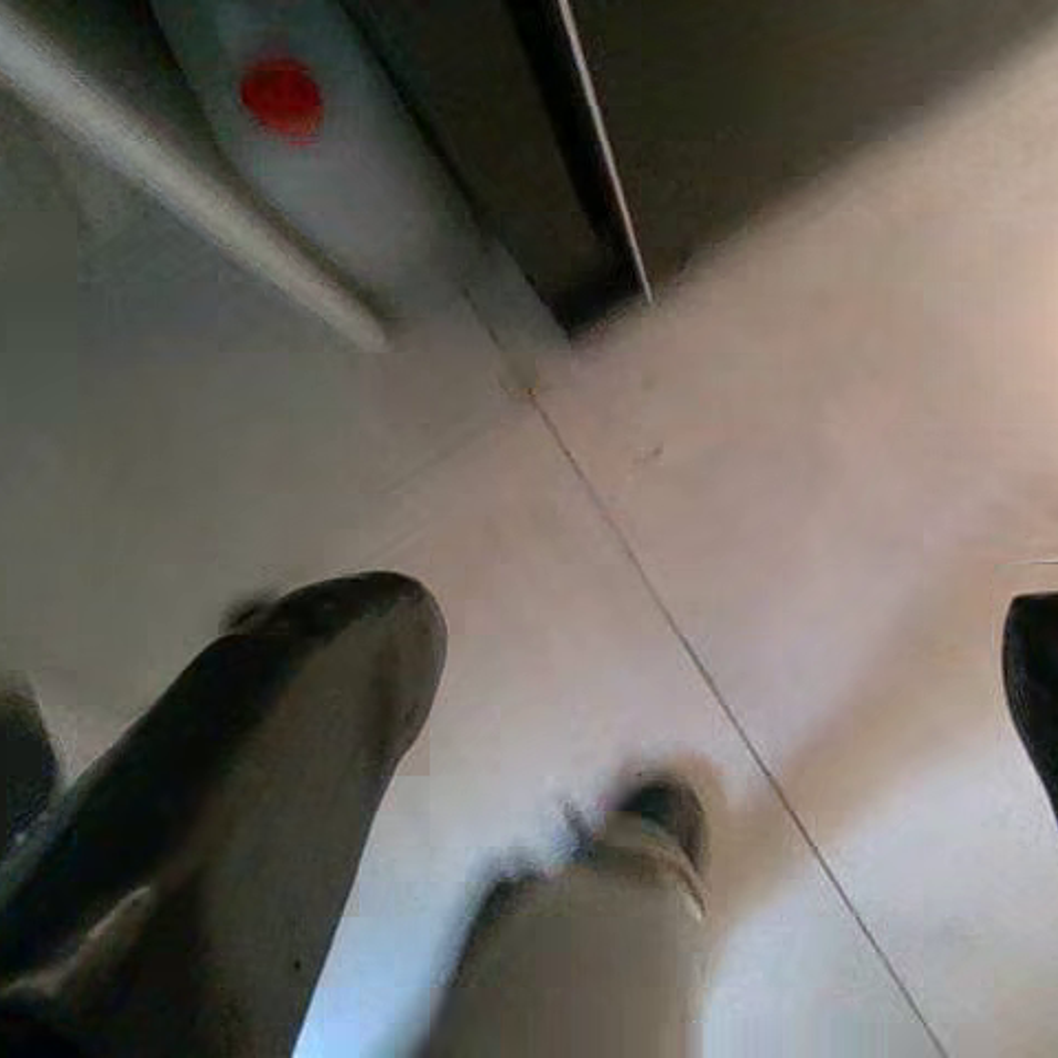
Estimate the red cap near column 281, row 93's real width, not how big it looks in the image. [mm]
41mm
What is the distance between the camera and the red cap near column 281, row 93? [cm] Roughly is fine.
47cm
